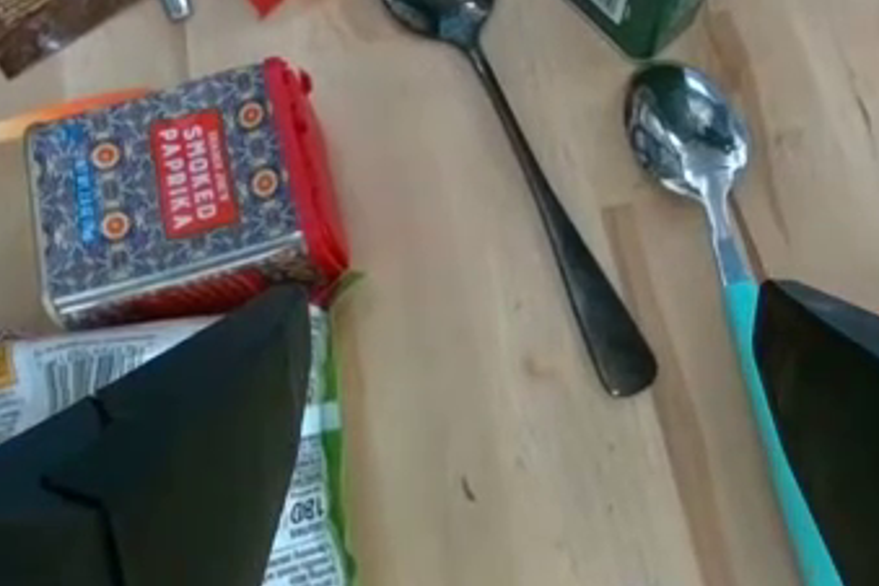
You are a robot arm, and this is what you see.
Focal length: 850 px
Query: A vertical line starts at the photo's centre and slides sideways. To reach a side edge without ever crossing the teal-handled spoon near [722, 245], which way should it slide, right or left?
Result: left
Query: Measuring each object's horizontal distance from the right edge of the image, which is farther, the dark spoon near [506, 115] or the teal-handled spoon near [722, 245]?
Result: the dark spoon
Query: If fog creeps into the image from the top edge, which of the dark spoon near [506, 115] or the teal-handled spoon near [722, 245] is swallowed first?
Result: the dark spoon
